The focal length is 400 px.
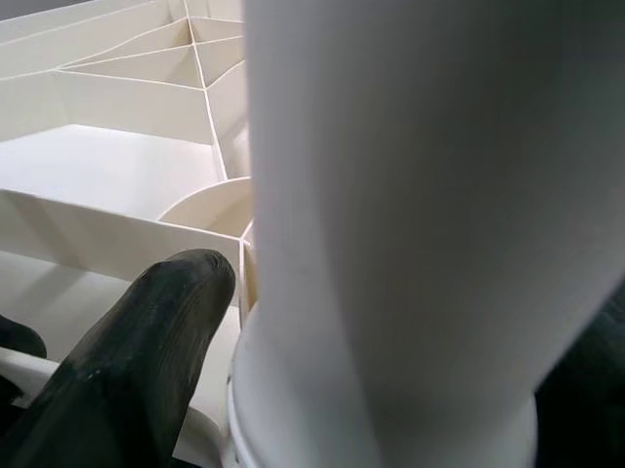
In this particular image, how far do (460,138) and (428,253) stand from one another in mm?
16

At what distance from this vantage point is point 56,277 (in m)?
0.176

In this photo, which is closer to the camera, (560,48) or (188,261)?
(560,48)

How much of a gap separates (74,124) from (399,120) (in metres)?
0.307

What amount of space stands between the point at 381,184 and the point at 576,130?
0.075 feet

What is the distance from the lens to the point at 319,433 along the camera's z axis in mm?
60

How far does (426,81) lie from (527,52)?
0.034 ft

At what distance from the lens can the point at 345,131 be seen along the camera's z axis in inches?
1.97

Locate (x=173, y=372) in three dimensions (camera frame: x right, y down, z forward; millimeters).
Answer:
(-22, 22, 62)

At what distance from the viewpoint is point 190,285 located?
0.240ft

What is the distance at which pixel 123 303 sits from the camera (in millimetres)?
66

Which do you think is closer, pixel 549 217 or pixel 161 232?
pixel 549 217

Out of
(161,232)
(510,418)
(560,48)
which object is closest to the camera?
(560,48)

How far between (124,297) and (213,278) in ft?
0.058

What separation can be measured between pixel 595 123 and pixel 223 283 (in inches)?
2.71

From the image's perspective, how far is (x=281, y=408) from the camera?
6.2cm

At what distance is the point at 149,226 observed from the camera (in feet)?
0.510

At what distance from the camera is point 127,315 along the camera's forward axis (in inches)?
2.45

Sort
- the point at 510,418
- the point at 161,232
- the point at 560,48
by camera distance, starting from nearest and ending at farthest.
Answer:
the point at 560,48 < the point at 510,418 < the point at 161,232

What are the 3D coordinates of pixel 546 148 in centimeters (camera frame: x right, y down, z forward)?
(2.7, -1.0, 4.6)

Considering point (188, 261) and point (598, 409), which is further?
point (188, 261)

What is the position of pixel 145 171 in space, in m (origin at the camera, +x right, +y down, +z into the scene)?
(-0.103, -0.037, 0.246)

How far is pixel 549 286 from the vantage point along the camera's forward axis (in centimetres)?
5.9
